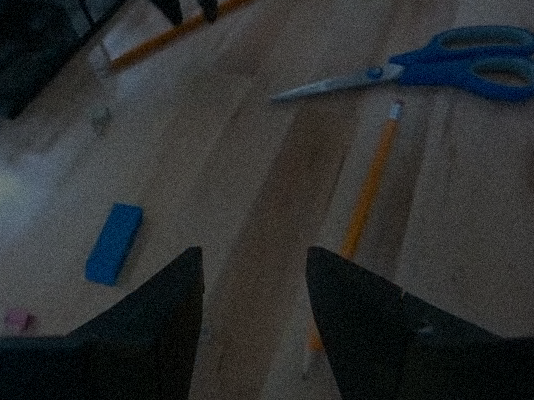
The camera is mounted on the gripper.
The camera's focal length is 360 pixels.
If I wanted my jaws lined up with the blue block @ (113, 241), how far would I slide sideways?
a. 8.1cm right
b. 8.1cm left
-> b. 8.1cm left
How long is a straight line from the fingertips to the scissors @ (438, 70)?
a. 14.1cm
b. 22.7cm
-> b. 22.7cm
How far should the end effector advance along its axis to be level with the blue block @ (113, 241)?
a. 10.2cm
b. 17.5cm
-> a. 10.2cm
